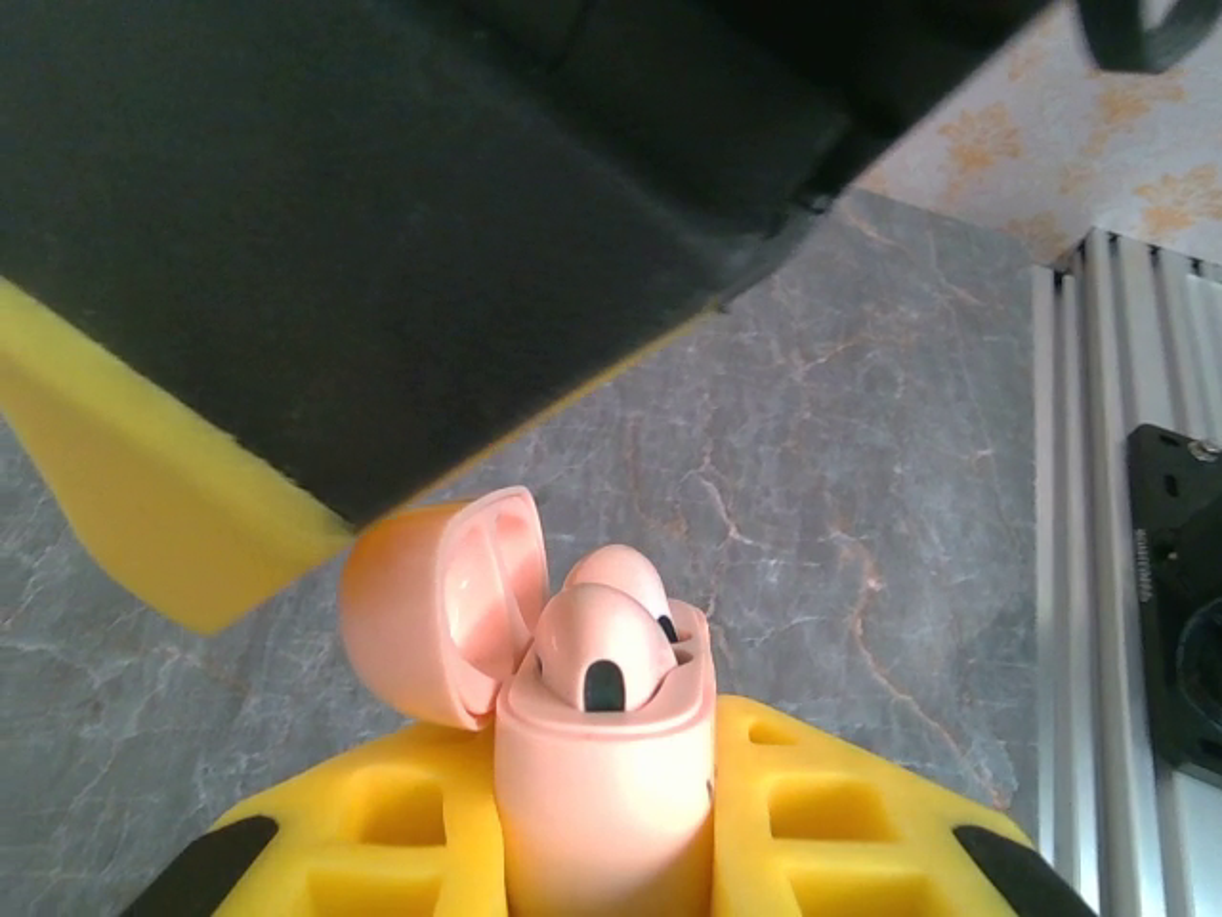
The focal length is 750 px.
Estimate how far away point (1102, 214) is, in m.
0.550
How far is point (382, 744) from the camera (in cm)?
7.4
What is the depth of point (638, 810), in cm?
6.0
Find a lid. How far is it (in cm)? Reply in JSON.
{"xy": [443, 587], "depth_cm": 6.6}
